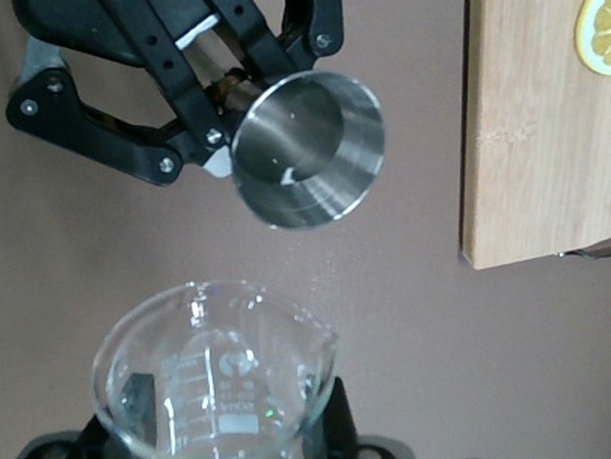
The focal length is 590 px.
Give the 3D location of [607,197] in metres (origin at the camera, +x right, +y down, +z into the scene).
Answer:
(0.188, -0.021, 0.374)

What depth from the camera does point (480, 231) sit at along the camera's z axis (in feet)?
1.202

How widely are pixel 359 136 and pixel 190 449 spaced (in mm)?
105

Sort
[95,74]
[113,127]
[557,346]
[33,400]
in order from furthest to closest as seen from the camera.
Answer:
[557,346] > [33,400] > [95,74] > [113,127]

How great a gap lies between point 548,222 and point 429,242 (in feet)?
0.243

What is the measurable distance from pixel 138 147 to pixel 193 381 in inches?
2.92

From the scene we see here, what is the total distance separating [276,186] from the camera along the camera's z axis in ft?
0.605

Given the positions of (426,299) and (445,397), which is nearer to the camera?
(426,299)

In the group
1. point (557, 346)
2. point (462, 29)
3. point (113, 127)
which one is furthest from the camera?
point (557, 346)

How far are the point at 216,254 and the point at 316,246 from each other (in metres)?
0.062

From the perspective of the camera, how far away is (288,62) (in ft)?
0.557

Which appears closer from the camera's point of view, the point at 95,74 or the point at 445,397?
the point at 95,74

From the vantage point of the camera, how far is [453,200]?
371 millimetres

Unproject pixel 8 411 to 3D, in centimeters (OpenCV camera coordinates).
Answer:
(-19.5, 11.9, 37.7)

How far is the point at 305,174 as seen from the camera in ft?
0.614

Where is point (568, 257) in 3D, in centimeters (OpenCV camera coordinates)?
(18.2, 1.9, 41.7)

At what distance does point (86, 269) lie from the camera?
0.338 m

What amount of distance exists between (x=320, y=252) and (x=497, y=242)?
0.111 metres

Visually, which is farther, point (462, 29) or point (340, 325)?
point (340, 325)

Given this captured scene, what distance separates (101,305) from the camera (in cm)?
35.3

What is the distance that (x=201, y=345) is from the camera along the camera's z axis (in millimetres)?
190

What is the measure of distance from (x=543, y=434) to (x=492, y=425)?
55 mm

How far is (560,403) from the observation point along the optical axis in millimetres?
497
